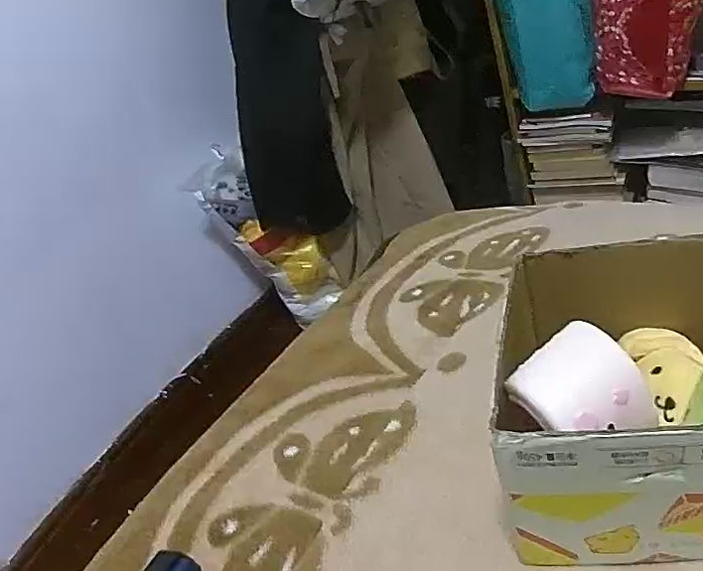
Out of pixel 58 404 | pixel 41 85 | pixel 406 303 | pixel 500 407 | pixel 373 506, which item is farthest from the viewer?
pixel 58 404

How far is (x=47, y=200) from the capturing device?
1054 millimetres

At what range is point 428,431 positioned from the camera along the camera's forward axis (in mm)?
412

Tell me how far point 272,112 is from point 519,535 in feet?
3.36

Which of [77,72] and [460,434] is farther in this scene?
[77,72]

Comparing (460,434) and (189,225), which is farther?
(189,225)

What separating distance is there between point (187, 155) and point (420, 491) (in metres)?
1.08

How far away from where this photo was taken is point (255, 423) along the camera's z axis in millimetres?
503

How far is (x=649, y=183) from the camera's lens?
115.8cm

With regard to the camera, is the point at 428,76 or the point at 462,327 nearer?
the point at 462,327

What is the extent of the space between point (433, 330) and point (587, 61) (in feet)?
2.59

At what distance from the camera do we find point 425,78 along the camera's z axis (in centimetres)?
126.2

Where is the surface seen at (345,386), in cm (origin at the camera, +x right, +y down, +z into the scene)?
(-0.6, 8.4, 50.8)

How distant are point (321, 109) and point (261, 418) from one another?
2.651 ft

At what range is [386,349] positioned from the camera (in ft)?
1.75

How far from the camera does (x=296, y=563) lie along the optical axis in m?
0.36

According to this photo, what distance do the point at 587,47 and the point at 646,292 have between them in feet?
2.86

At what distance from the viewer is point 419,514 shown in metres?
0.35

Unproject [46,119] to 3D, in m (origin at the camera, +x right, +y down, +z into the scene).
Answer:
(-0.583, -0.326, 1.029)

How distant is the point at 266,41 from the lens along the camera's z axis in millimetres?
1120

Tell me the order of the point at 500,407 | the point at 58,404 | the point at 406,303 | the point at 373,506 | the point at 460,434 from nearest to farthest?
the point at 500,407 → the point at 373,506 → the point at 460,434 → the point at 406,303 → the point at 58,404

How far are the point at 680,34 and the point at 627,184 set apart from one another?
14.76 inches

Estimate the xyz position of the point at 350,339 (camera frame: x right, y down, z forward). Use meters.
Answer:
(-0.001, 0.050, 0.572)
